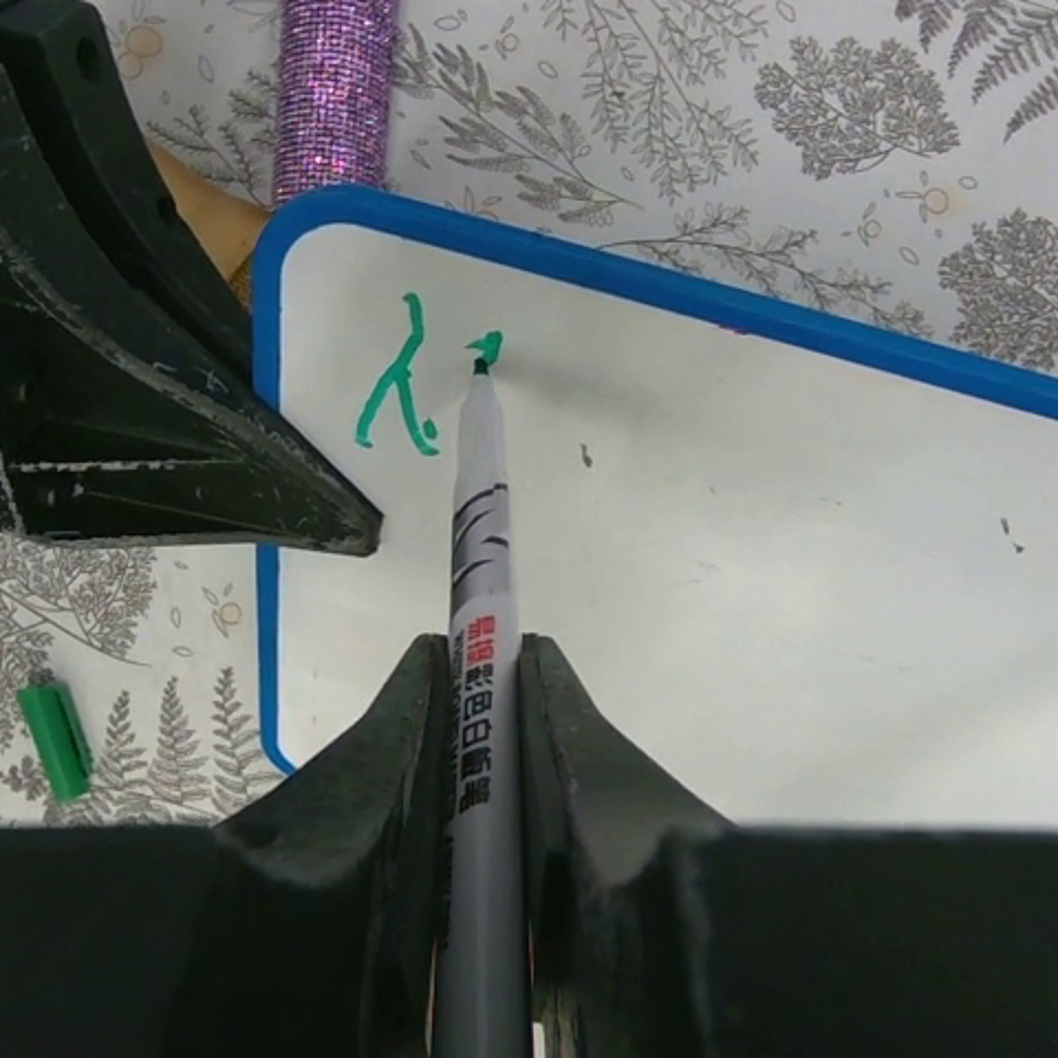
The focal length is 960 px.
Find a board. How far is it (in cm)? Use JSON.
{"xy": [944, 594], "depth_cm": 19.8}
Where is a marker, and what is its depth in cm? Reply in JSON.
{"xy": [490, 754], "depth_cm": 11.5}
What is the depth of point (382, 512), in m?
0.22
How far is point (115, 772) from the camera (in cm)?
33.4
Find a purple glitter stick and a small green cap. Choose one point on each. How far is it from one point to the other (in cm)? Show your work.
Purple glitter stick: pixel (327, 111), depth ≈ 30.4 cm
Small green cap: pixel (49, 710), depth ≈ 32.5 cm
Offset across the image ≈ 21.9 cm
Depth offset = 32.5 - 30.4 = 2.1 cm
Straight-line distance = √(offset across the image² + depth offset²) = √(21.9² + 2.1²) = 22.0 cm
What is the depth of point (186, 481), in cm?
21.4
